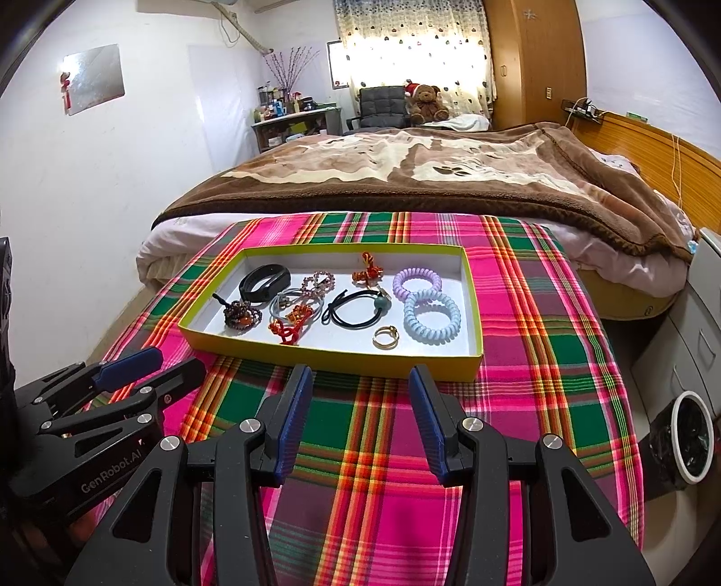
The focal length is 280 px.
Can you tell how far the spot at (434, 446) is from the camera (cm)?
7.5 cm

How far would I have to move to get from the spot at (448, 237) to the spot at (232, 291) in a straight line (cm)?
29.5 cm

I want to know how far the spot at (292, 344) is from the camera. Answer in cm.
24.3 cm

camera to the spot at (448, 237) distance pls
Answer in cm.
36.3 cm

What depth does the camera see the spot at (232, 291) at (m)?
0.326 m

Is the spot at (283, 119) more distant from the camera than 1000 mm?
yep

